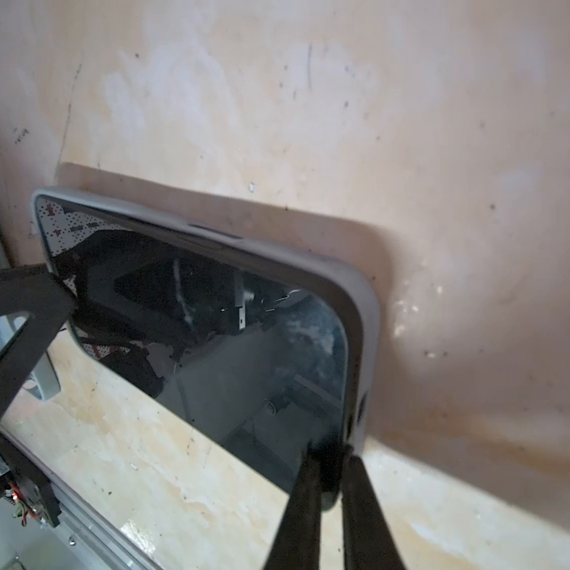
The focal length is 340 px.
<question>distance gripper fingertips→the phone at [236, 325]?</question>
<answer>1.9 in</answer>
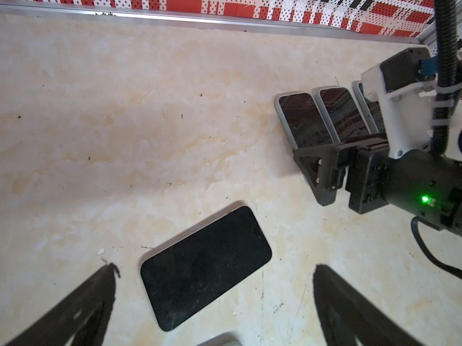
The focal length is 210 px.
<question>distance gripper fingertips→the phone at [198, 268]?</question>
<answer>6.1 in</answer>
